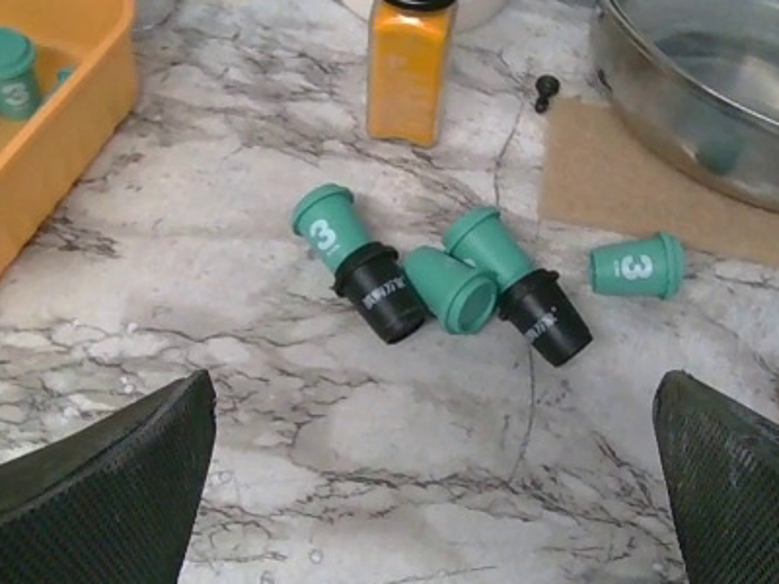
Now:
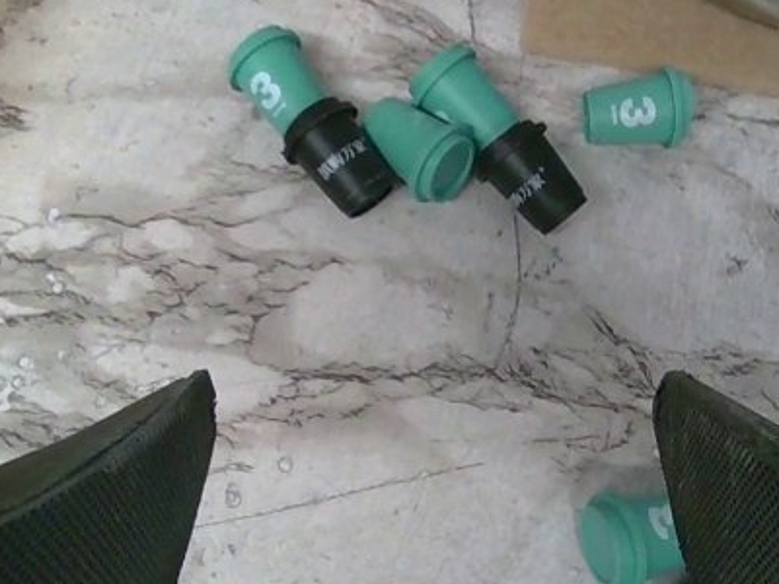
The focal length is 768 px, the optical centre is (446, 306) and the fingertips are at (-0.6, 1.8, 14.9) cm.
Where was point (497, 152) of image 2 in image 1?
[516, 293]
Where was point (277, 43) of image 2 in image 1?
[334, 198]
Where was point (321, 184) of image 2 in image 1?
[364, 313]
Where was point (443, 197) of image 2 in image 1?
[467, 330]
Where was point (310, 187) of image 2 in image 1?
[353, 317]
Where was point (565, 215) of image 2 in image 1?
[574, 351]
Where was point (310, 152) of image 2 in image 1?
[357, 286]
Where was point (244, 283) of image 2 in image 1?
[290, 394]
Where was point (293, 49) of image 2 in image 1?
[347, 203]
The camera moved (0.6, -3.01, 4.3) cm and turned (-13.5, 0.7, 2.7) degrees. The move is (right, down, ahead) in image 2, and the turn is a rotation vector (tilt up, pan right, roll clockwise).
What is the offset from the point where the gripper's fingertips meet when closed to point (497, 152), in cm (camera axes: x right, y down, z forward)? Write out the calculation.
Same point in image 1: (516, 293)
Lens distortion: small
With the camera's turn undone = (516, 293) rotated by (13.5, -0.7, -2.7) degrees = (504, 105)
Shift in y = 105 - 152 = -47 px
Pixels from centre = 105 - 306 = -201 px
Depth = (focal length * move down - pixels from centre * move ahead) / shift = (768 * (-3.01) - (-201) * 4.3) / (-47) = (-2311.68 - (-864.3)) / (-47) = -1447.38 / (-47) = 30.8 cm
Right of the camera = (x - centre x) * depth / focal length = (497 - 446) * 30.8 / 768 = 2.0 cm
Down from the camera = (y - centre y) * depth / focal length = (152 - 306) * 30.8 / 768 = -6.2 cm
Offset = (right, down, depth) - fingertips = (2.0, -6.2, 30.8) - (-0.6, 1.8, 14.9) = (2.6, -8.0, 15.9) cm
If I closed now, would that point be between the fingertips? no
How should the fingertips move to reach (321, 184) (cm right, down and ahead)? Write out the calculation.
Same point in image 1: (364, 313)
Lens distortion: small
With the camera's turn undone = (364, 313) rotated by (13.5, -0.7, -2.7) degrees = (348, 133)
Shift in y = 133 - 184 = -51 px
Pixels from centre = 133 - 306 = -173 px
Depth = (focal length * move down - pixels from centre * move ahead) / shift = (768 * (-3.01) - (-173) * 4.3) / (-51) = (-2311.68 - (-743.9)) / (-51) = -1567.78 / (-51) = 30.7 cm
Right of the camera = (x - centre x) * depth / focal length = (321 - 446) * 30.7 / 768 = -5.0 cm
Down from the camera = (y - centre y) * depth / focal length = (184 - 306) * 30.7 / 768 = -4.9 cm
Offset = (right, down, depth) - fingertips = (-5.0, -4.9, 30.7) - (-0.6, 1.8, 14.9) = (-4.4, -6.7, 15.8) cm
If I closed now, would that point be between the fingertips? no
